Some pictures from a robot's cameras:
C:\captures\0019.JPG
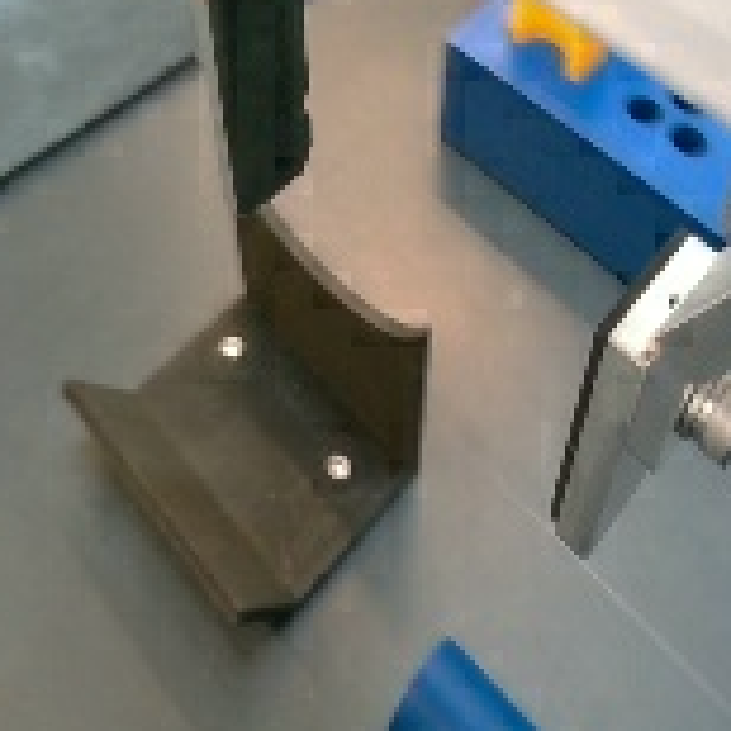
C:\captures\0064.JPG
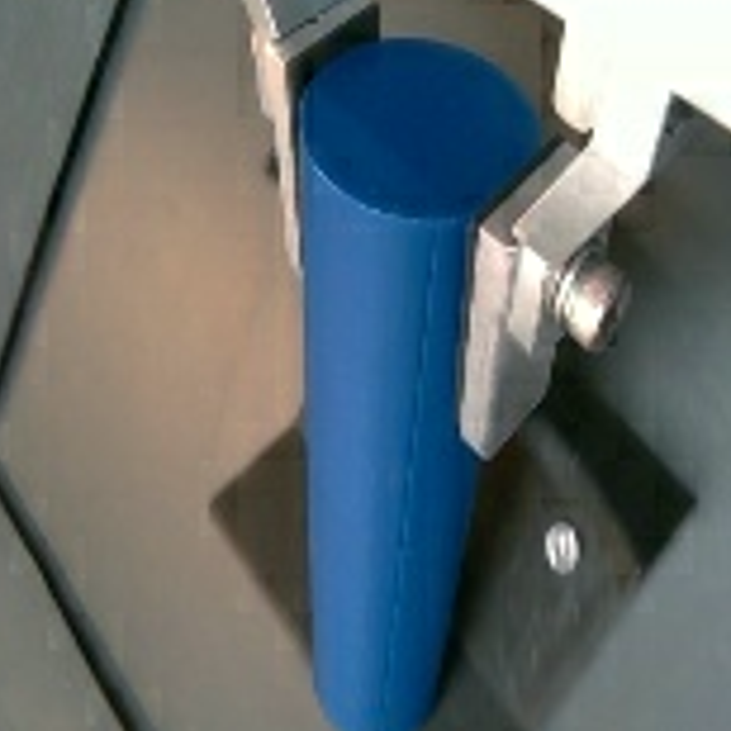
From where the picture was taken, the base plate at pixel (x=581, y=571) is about two hundred twenty-one millimetres away.
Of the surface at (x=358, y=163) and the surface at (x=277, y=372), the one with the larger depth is the surface at (x=277, y=372).
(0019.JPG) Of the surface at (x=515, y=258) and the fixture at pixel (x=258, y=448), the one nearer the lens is the fixture at pixel (x=258, y=448).
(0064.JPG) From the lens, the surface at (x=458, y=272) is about one hundred twenty-six millimetres away.
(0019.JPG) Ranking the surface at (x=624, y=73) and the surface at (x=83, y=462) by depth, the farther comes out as the surface at (x=624, y=73).
